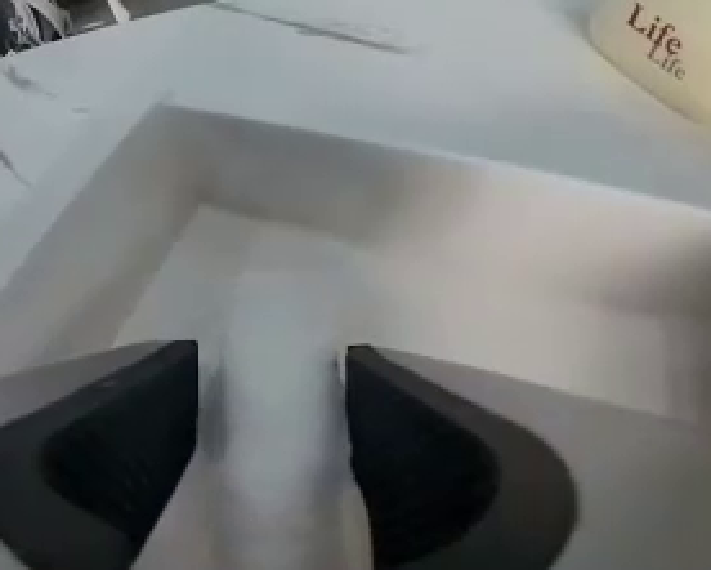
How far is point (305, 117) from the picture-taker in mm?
187

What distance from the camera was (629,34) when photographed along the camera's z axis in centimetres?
19.5

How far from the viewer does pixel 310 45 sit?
0.699 feet

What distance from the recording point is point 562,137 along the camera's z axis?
187mm

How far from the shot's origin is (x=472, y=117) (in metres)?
0.19

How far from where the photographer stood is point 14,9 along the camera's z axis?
105.0 centimetres

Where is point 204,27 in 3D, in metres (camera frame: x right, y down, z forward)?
(-0.104, -0.179, 0.220)

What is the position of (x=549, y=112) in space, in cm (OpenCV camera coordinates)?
(11.0, -8.7, 19.5)

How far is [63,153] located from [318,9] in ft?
0.66

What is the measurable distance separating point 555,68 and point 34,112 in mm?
342

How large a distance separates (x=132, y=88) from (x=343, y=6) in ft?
0.54

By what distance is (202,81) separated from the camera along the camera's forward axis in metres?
0.20

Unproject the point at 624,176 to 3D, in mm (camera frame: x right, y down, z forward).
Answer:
(136, -45, 178)

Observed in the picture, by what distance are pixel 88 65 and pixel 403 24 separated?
228 mm

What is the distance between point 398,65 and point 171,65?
14.7 centimetres

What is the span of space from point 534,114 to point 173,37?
0.793ft

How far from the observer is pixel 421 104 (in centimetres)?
19.3

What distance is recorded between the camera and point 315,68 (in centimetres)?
20.4
